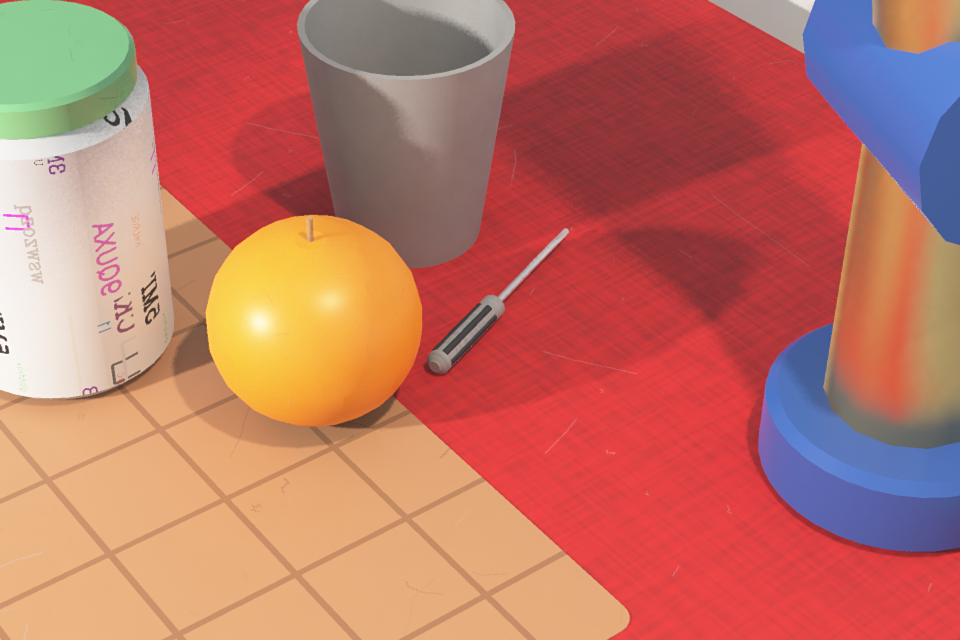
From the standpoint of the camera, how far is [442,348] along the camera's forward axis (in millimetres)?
783

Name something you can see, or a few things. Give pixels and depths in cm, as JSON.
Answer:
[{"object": "screwdriver", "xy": [479, 320], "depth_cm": 79.9}]

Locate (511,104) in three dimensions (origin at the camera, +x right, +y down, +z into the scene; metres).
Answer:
(0.016, -0.106, 0.951)

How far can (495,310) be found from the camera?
0.807 metres

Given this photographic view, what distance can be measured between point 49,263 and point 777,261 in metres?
0.320

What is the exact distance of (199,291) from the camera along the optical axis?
828mm

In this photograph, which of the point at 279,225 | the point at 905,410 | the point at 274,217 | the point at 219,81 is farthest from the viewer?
the point at 219,81

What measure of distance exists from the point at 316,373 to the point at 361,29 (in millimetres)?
197

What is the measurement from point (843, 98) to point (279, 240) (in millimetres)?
219

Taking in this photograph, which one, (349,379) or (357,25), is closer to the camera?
(349,379)

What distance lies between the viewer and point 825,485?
702 mm

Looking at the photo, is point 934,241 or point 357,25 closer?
point 934,241

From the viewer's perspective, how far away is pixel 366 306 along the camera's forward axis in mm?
716

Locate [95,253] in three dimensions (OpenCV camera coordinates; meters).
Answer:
(-0.145, -0.025, 0.728)

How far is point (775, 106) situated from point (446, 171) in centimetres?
22.0

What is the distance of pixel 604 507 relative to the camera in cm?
72.6

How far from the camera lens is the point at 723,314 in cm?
82.0

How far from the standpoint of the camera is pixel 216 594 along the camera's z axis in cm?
68.8
